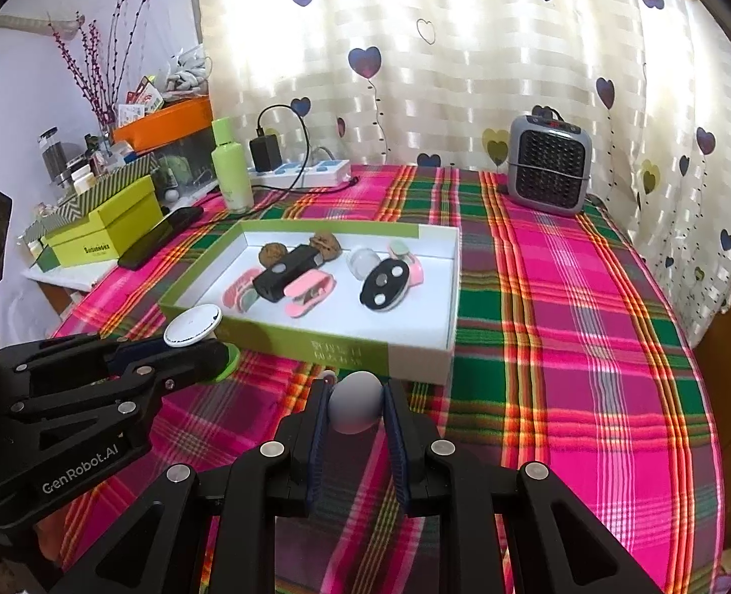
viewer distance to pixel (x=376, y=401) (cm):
10.9
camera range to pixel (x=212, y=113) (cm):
52.3
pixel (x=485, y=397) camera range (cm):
17.9
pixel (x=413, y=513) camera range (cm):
6.4
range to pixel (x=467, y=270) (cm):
27.9
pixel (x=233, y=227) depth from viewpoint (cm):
31.8
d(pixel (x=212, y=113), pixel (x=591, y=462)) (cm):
78.3
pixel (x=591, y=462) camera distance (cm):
13.0
